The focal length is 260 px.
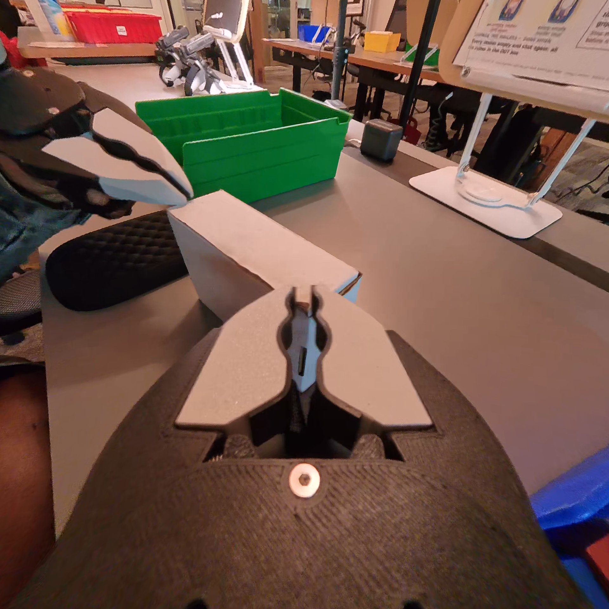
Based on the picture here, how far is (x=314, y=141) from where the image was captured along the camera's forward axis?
40.6cm

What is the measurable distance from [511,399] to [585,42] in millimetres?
419

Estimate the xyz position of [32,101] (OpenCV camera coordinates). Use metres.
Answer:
(-0.196, -0.146, 0.184)

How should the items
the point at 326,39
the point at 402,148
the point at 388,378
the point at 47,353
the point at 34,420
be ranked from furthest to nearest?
the point at 326,39, the point at 402,148, the point at 47,353, the point at 34,420, the point at 388,378

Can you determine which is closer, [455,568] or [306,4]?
[455,568]

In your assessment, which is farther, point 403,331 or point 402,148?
point 402,148

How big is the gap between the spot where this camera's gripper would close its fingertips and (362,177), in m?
0.445

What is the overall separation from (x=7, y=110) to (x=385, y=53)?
8.983 ft

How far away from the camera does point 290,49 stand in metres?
2.209

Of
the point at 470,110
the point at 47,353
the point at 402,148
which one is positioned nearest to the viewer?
the point at 47,353

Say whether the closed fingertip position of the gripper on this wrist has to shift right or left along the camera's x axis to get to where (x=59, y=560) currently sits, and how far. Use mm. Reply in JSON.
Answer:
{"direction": "left", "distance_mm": 41}

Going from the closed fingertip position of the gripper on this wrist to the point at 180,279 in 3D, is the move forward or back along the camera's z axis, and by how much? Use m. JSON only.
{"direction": "forward", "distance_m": 0.154}

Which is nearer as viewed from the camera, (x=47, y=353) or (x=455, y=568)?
(x=455, y=568)

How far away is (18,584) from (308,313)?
0.236 m

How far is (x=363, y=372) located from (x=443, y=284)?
285 mm

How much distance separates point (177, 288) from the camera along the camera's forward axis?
0.289m

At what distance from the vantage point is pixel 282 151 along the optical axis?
385 millimetres

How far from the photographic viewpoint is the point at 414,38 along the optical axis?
1.586 m

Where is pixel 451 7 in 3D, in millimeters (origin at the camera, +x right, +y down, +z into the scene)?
(762, -1536, 1321)

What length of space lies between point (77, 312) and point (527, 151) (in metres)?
2.196

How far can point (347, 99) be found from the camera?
370.6cm

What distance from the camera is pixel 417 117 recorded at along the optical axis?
9.663 ft

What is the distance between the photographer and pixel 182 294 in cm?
28.5

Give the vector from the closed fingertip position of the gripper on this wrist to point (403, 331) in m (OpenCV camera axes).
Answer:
(0.104, 0.036, 0.121)

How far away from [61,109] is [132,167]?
0.213 feet

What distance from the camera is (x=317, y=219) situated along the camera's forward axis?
1.298 ft

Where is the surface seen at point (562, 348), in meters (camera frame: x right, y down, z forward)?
(0.264, 0.044, 0.261)
